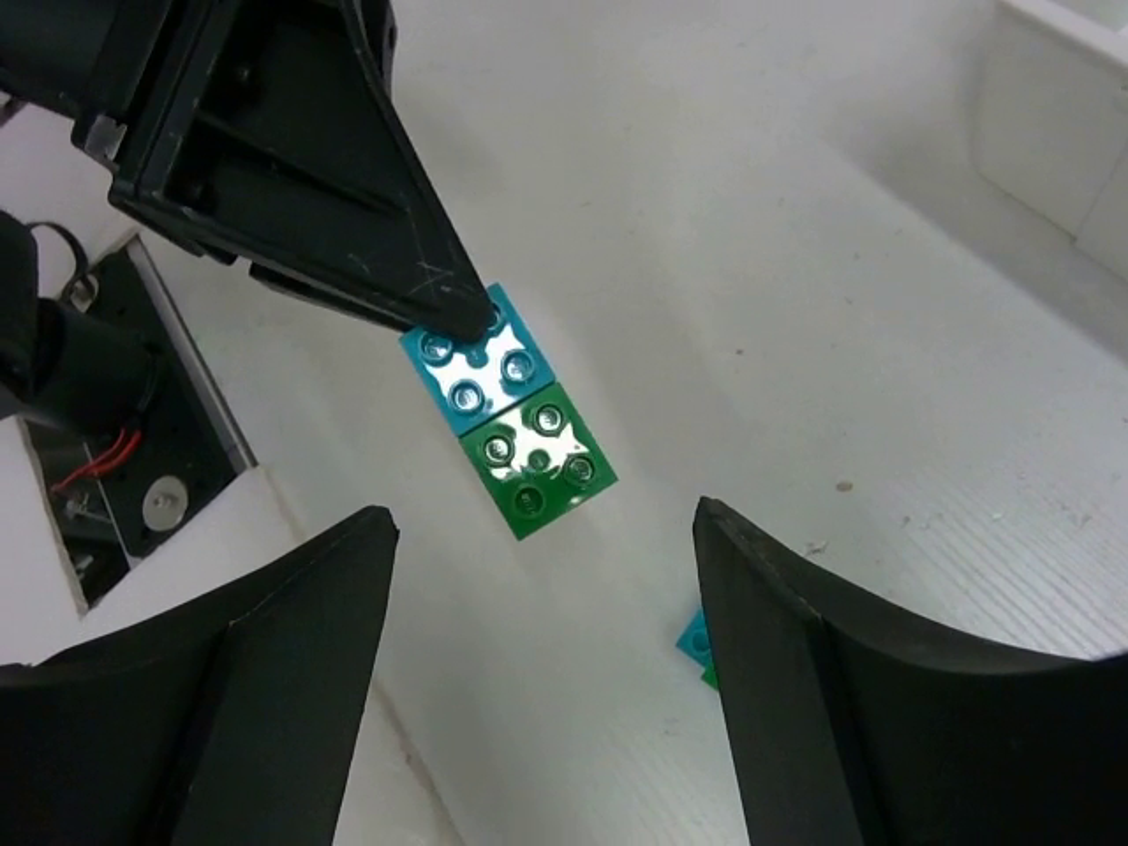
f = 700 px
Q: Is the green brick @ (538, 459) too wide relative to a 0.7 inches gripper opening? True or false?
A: True
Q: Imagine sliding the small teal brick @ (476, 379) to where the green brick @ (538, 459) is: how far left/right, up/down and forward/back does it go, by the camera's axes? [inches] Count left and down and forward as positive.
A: (-0.6, +0.8, -0.1)
